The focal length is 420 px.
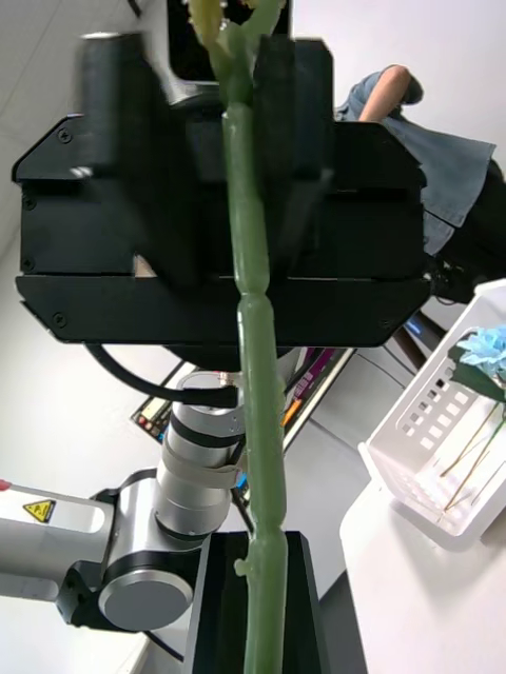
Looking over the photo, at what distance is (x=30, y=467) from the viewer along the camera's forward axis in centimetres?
249.8

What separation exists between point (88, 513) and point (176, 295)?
34.1cm

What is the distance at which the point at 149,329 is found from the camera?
11.9 cm

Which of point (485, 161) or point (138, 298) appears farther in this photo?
point (485, 161)

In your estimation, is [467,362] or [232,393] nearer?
[232,393]

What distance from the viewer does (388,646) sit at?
535 mm

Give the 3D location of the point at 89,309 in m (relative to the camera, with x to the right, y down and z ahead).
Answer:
(-0.045, -0.008, 0.118)

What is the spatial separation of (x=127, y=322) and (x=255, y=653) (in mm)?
84

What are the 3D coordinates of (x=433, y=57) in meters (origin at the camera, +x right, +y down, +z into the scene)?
(0.963, -1.458, 2.120)

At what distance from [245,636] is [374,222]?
109mm

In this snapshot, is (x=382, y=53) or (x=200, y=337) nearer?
(x=200, y=337)

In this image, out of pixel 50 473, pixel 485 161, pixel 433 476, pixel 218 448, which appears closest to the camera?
pixel 218 448

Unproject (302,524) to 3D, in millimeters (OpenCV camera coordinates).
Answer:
(324, 1116, 2464)

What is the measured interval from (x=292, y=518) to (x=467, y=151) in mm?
2083

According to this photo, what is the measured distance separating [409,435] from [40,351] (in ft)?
7.532

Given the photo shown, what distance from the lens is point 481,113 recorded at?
83.29 inches

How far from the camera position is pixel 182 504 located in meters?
0.340

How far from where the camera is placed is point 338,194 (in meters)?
0.121

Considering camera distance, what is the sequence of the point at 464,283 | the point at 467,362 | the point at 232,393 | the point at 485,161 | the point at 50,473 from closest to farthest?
the point at 232,393 < the point at 467,362 < the point at 464,283 < the point at 485,161 < the point at 50,473

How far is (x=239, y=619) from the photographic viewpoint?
0.272ft

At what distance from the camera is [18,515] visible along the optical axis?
35.9 cm

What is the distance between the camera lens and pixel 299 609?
0.083m

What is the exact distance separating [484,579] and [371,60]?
2.468m
